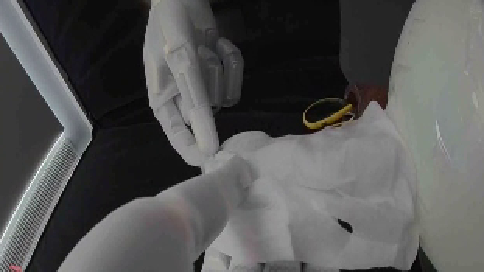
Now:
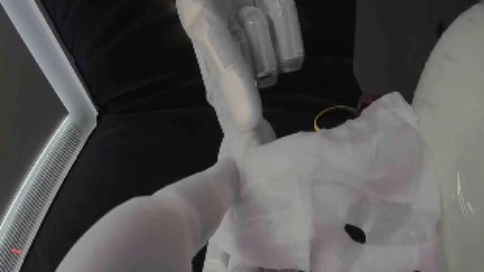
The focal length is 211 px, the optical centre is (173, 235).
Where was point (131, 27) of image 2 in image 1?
[122, 41]
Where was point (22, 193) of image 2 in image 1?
[20, 209]
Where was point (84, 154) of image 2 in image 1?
[80, 169]
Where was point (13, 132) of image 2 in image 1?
[9, 150]
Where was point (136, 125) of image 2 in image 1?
[130, 137]
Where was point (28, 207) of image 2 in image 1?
[26, 223]
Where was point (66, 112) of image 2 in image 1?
[61, 128]
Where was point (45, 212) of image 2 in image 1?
[43, 227]
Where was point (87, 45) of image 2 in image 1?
[81, 62]
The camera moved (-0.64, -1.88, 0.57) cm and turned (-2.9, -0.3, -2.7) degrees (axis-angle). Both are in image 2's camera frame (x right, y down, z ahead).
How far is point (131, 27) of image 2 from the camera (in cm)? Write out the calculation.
In image 1: (122, 41)
Lens distortion: too large to triangulate
Depth ≈ 89.7 cm
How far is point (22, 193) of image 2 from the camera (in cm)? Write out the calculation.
In image 1: (20, 209)
Lens distortion: too large to triangulate
Depth ≈ 106.3 cm
